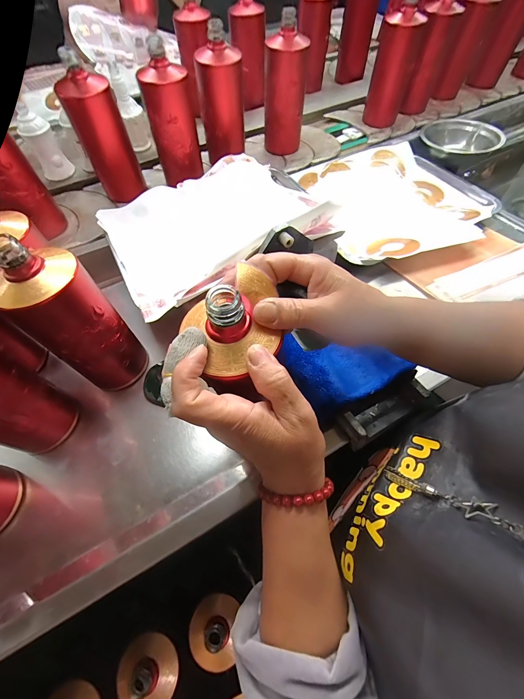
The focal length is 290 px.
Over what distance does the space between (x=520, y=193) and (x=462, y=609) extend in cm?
94.8

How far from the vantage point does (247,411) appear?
184 millimetres

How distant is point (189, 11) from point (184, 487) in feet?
3.18

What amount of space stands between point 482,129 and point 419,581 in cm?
87.4

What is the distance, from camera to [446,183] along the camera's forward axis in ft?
2.01

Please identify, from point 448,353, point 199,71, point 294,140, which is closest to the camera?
point 448,353

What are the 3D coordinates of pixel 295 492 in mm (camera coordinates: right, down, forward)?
(24, 103, 207)

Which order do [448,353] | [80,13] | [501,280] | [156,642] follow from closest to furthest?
[448,353] → [156,642] → [501,280] → [80,13]

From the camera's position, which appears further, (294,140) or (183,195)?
(294,140)

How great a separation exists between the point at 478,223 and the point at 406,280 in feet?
0.57

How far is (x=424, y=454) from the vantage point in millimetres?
226

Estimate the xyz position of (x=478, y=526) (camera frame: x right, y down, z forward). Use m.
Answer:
(0.124, 0.101, 0.164)

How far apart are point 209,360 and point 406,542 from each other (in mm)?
173

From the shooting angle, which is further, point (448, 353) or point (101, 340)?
point (101, 340)

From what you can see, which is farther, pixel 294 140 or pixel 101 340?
pixel 294 140

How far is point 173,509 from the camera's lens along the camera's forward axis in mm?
313

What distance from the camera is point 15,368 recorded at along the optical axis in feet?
0.97

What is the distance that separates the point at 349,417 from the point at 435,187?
566 millimetres

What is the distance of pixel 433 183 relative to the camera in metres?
0.61

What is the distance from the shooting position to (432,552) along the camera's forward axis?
0.533 feet

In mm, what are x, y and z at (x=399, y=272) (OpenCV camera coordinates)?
(233, -131, 486)

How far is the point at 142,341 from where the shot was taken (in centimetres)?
42.6

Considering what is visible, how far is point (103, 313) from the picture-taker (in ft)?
1.04
